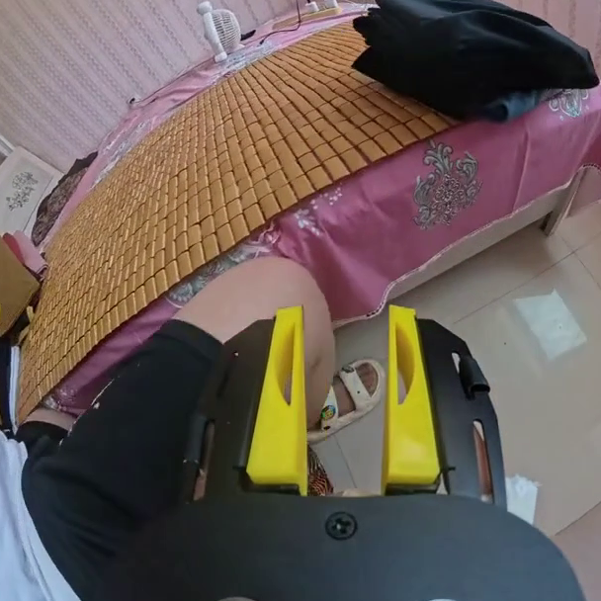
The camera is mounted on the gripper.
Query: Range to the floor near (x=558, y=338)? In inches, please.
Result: 19.9 inches.
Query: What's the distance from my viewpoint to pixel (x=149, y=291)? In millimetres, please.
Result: 380 millimetres.
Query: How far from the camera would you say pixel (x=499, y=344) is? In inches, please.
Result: 22.8 inches.
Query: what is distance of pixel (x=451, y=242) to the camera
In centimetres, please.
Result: 44.7 centimetres.
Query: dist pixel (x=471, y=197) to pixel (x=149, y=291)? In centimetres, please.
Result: 49.9 centimetres.
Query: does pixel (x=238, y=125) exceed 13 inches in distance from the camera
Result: Yes.
